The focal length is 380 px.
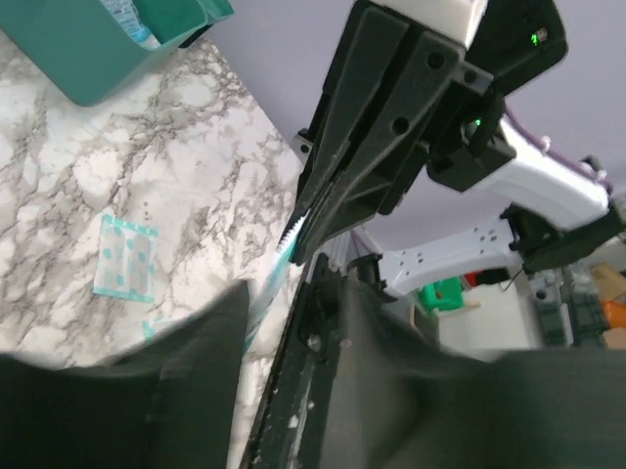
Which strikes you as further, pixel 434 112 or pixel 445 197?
pixel 445 197

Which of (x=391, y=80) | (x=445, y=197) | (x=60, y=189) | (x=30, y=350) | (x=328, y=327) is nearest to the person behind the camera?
(x=391, y=80)

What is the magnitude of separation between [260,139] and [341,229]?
54.8cm

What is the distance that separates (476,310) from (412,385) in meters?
3.167

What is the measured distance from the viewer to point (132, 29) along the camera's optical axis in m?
0.447

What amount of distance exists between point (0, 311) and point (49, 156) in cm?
16.0

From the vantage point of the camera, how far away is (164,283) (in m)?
0.447

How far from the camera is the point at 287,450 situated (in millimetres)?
518

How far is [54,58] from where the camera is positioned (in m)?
0.391

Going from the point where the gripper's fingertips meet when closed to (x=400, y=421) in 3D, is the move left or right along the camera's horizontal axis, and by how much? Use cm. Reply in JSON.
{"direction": "right", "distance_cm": 2.0}

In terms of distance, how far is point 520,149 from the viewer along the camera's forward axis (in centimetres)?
34.3

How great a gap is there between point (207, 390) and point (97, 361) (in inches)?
13.18

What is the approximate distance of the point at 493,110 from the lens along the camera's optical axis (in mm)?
278

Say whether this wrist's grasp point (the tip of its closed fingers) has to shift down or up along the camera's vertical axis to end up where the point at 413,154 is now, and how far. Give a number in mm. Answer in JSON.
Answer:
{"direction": "up", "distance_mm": 66}

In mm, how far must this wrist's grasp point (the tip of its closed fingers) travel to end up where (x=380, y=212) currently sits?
106

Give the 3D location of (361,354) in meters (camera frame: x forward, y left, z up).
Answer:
(0.105, -0.012, -0.032)

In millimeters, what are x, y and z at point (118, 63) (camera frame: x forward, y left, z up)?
(379, 197, 176)

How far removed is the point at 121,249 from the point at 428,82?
14.36 inches

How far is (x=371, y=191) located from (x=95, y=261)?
0.314 metres

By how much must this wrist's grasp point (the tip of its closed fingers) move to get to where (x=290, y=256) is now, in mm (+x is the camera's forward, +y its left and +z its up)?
(27, 5, 11)

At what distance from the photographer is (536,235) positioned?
18.55 inches

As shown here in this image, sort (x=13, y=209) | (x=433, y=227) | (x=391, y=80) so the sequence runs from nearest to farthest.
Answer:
(x=391, y=80), (x=13, y=209), (x=433, y=227)

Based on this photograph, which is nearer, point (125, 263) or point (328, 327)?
point (125, 263)

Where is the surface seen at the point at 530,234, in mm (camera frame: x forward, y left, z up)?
(477, -269, 5)

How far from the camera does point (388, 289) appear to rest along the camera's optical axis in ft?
1.918

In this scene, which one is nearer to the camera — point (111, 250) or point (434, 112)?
point (434, 112)

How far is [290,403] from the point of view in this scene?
55.1 centimetres
